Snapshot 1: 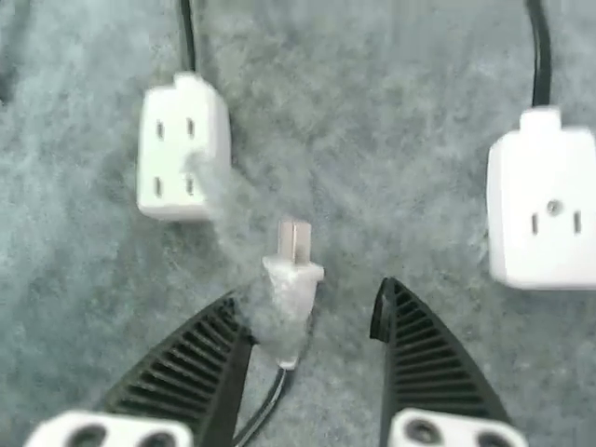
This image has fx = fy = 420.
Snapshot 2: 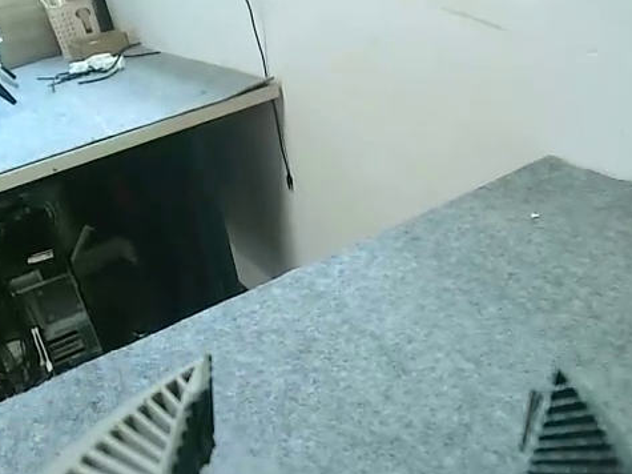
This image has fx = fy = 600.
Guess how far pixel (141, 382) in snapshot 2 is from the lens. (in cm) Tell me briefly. 43.3 cm from the camera.
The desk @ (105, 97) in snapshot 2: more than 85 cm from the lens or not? Yes
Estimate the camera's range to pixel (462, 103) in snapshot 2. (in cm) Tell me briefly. I'd say 74.5 cm.
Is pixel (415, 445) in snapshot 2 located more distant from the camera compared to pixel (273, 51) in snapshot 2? No
